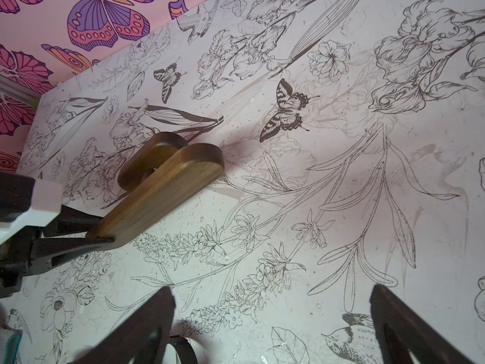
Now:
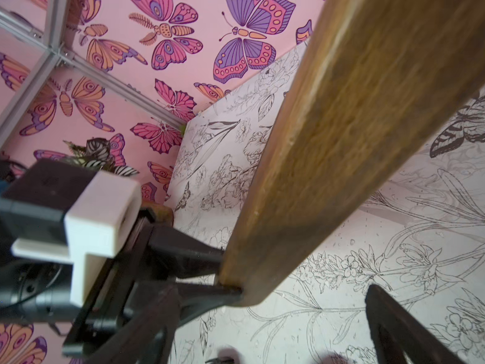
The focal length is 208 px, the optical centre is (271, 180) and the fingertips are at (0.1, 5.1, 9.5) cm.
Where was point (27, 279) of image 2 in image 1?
out of view
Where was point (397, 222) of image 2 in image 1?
[234, 198]
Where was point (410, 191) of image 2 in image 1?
[244, 171]
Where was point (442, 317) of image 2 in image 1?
[255, 268]
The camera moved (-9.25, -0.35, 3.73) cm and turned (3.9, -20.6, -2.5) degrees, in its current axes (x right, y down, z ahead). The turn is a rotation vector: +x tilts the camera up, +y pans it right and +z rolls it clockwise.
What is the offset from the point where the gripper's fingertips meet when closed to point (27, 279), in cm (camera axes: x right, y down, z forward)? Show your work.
In image 1: out of view, so can't triangulate
Depth ≈ 15.2 cm
Right of the camera ≈ -17.8 cm
Down from the camera ≈ 6.8 cm
Offset = (right, down, depth) - fingertips = (-17.8, 6.8, 15.2) - (0.1, 5.1, 9.5) = (-17.9, 1.7, 5.7) cm
Is that point where the fingertips would close? no
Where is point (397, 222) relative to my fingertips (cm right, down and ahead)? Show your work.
In image 1: (234, 198)
Lens distortion: small
With the camera's turn undone = (234, 198) rotated by (-3.9, 20.6, 2.5) degrees = (309, 213)
Shift in x = 309 - 397 = -88 px
Pixels from centre = 309 - 271 = 38 px
Depth = (focal length × move right - pixels from centre × move ahead) / shift = (208 × (-9.25) - 38 × 3.73) / (-88) = (-1924 - 141.74) / (-88) = -2065.74 / (-88) = 23.5 cm
Right of the camera ≈ 14.3 cm
Down from the camera ≈ 4.4 cm
Offset = (right, down, depth) - fingertips = (14.3, 4.4, 23.5) - (0.1, 5.1, 9.5) = (14.2, -0.7, 14.0) cm
Is that point where the fingertips would close? no
